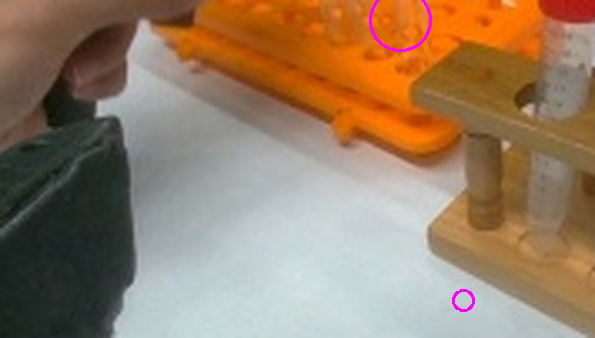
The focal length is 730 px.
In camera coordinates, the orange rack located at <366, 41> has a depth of thirty-four centimetres.
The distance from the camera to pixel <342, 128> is thirty-five centimetres.
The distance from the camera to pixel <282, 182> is thirty-six centimetres.
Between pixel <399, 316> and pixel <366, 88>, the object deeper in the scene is pixel <366, 88>.
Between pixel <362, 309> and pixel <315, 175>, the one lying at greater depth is pixel <315, 175>.
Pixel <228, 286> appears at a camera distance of thirty-one centimetres.
